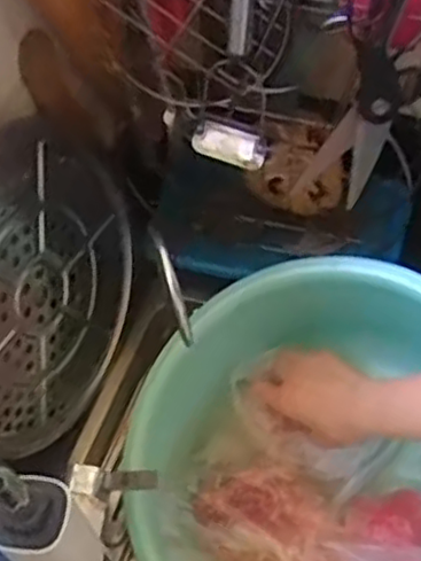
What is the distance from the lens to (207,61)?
0.626m

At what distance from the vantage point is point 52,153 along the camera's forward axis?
0.643 m

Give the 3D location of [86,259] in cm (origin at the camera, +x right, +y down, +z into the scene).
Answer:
(-11.4, -1.5, 72.5)

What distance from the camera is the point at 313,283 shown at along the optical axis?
2.279 ft

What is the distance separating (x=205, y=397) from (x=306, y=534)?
166 mm

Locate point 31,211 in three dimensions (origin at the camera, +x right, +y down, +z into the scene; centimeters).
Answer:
(-14.4, -5.1, 64.3)

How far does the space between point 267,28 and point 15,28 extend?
0.197 meters

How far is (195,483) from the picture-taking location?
0.714 meters

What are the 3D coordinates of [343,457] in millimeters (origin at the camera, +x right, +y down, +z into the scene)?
(128, 170, 692)

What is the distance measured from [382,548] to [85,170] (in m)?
0.427

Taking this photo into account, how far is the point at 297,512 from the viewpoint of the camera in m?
0.693

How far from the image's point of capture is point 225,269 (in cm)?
79.2

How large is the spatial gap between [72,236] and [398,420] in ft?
1.083

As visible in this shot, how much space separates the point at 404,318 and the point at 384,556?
223 mm

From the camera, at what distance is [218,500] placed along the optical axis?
709 millimetres

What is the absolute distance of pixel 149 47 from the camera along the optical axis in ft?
2.053

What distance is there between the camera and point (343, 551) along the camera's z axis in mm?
659

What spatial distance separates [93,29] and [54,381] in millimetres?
299
